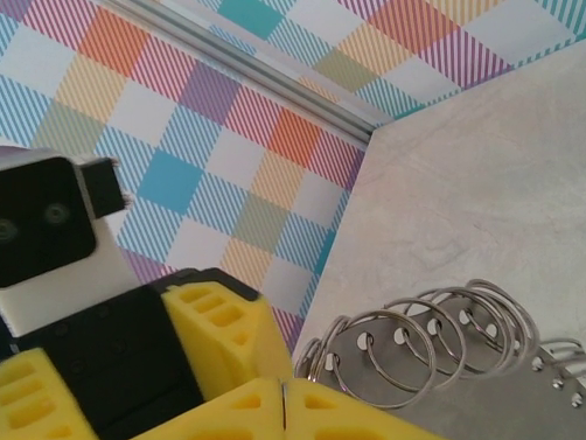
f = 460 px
What's the camera's distance to the point at <319, 404>?
Options: 23 millimetres | 35 millimetres | 79 millimetres | 52 millimetres
79 millimetres
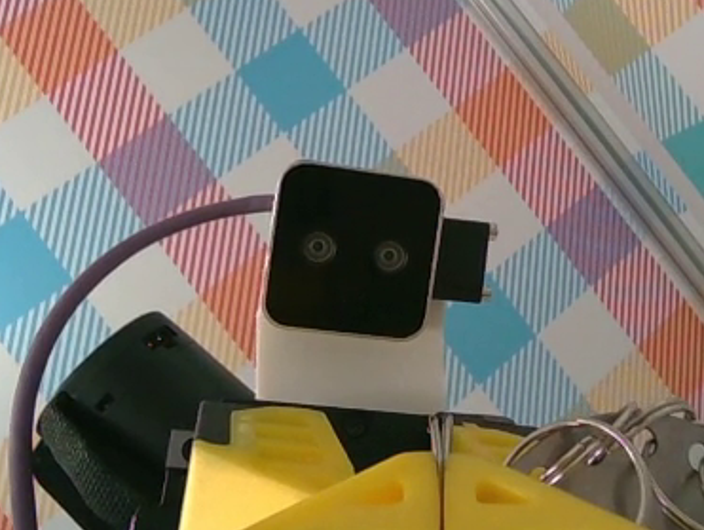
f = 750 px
What's the camera's distance to the point at <553, 230>?
Options: 846 millimetres | 1744 millimetres
846 millimetres
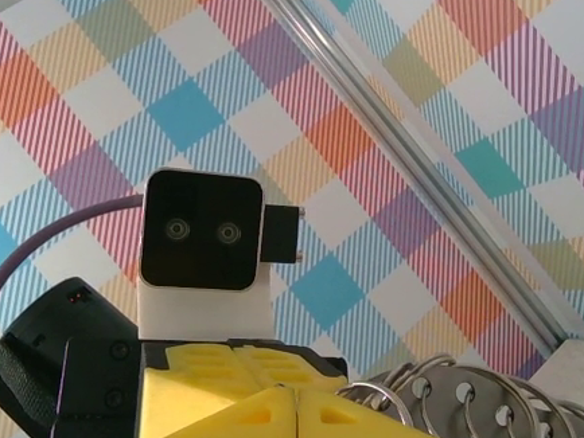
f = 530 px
What's the camera's distance to the point at <334, 75>?
Options: 1745 millimetres | 3545 millimetres | 859 millimetres | 423 millimetres
859 millimetres
